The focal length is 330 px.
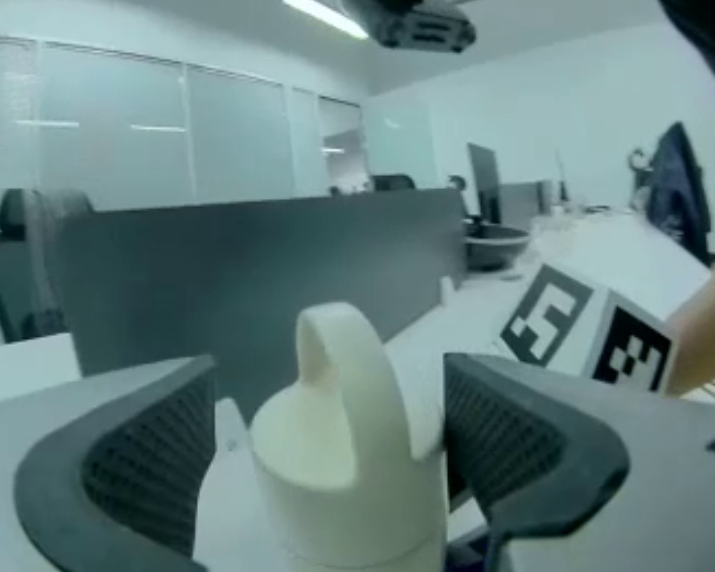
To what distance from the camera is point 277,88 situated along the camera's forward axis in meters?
2.924

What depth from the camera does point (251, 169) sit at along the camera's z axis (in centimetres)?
282.5

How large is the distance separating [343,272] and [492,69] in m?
3.983

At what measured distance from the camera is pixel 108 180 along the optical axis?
6.217 feet

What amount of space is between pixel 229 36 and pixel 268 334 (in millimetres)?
3289

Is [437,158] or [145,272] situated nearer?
[145,272]

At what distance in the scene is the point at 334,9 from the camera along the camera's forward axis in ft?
7.606

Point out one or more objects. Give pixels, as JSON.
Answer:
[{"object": "bottle", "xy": [345, 522]}]

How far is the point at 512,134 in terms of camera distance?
3284mm

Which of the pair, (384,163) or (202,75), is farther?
(384,163)

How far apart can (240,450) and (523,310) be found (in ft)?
1.003

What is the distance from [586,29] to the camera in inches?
96.76

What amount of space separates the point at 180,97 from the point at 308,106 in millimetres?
1517

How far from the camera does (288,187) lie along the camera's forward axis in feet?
10.545

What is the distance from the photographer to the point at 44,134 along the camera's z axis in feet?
4.871

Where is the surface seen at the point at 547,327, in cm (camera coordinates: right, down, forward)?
(9.8, 2.5, 16.5)

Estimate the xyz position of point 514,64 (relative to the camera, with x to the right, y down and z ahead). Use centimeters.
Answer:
(184.8, -239.5, 301.2)

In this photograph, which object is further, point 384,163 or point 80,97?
point 384,163
